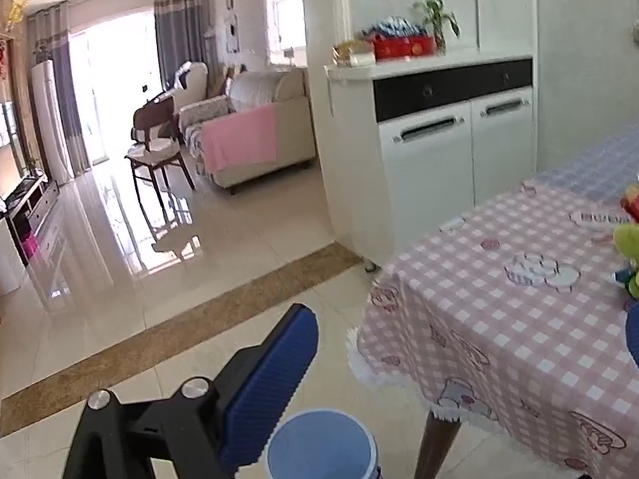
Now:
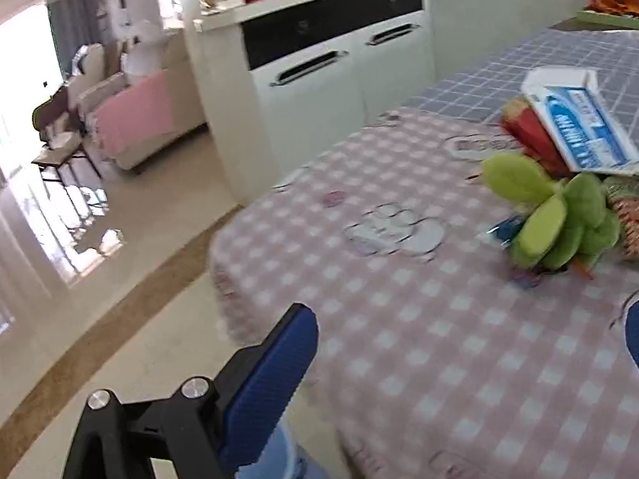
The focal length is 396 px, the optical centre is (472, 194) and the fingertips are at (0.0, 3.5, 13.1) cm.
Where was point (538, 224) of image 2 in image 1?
out of view
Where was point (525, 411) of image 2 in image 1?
[630, 386]
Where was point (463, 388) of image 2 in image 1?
[593, 370]
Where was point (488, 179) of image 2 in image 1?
[616, 239]
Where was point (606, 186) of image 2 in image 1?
out of view
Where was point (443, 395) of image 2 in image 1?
[579, 373]
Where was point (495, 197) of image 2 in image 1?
[613, 255]
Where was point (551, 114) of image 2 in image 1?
out of view
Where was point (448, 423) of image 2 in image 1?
[582, 388]
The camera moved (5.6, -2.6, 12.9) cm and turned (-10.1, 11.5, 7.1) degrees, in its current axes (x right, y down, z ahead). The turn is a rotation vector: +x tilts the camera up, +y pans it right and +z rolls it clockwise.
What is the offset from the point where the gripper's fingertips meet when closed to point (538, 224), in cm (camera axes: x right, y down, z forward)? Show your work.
Match in image 1: out of view, so can't triangulate
Estimated depth ≈ 24.4 cm
Right of the camera = (x − centre x) × depth ÷ focal length = (538 − 472) × 24.4 ÷ 396 = 4.1 cm
Down from the camera = (y − centre y) × depth ÷ focal length = (224 − 194) × 24.4 ÷ 396 = 1.8 cm
Offset = (right, down, depth) − fingertips = (4.1, 1.8, 24.4) − (0.0, 3.5, 13.1) = (4.1, -1.7, 11.3) cm
Is that point where the fingertips would close? no
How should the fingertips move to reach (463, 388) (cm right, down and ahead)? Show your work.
Match in image 1: (593, 370)
Lens distortion: large, but it has little effect on this depth
With the camera's turn undone = (593, 370) rotated by (10.1, -11.5, -7.1) degrees = (520, 277)
Parallax in y = 277 − 388 = -111 px
Pixels from centre = 277 − 194 = 83 px
Depth = (focal length × move down − pixels from centre × move ahead) ÷ parallax = (396 × (-2.6) − 83 × 12.9) ÷ (-111) = (-1029.6 − 1070.7) ÷ (-111) = -2100.3 ÷ (-111) = 18.9 cm
Right of the camera ≈ -0.5 cm
Down from the camera ≈ 10.2 cm
Offset = (right, down, depth) − fingertips = (-0.5, 10.2, 18.9) − (0.0, 3.5, 13.1) = (-0.5, 6.7, 5.8) cm
Is that point where the fingertips would close? no
